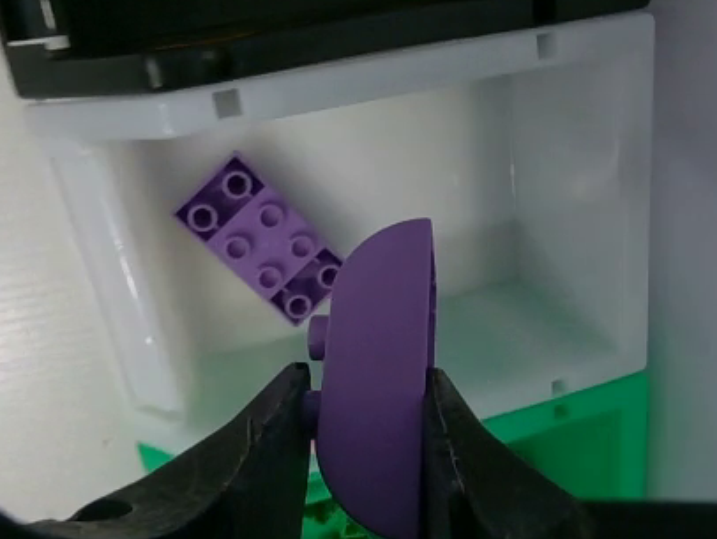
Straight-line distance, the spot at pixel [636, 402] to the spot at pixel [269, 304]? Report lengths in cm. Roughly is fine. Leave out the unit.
14
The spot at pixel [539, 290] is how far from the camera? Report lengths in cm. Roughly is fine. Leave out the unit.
29
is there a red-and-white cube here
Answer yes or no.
no
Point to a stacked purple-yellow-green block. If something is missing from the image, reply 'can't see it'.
can't see it
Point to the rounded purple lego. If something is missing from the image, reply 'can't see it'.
[384, 326]
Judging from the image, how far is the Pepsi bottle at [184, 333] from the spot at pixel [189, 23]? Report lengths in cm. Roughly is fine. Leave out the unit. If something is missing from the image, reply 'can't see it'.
can't see it
